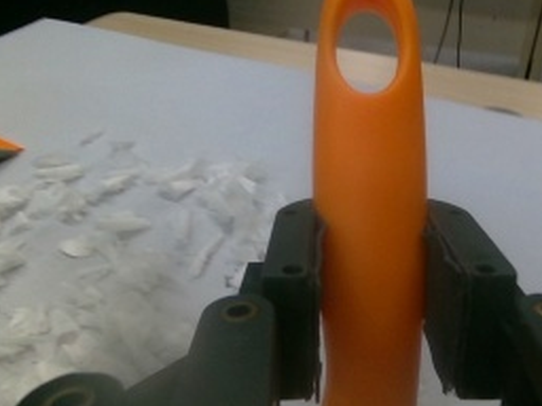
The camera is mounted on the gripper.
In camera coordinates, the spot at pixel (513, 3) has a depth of 1207mm.
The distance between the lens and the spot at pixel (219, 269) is 246mm.
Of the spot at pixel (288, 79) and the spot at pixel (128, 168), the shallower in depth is the spot at pixel (128, 168).
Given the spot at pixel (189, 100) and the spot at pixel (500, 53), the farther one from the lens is the spot at pixel (500, 53).
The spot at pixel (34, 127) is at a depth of 392mm.
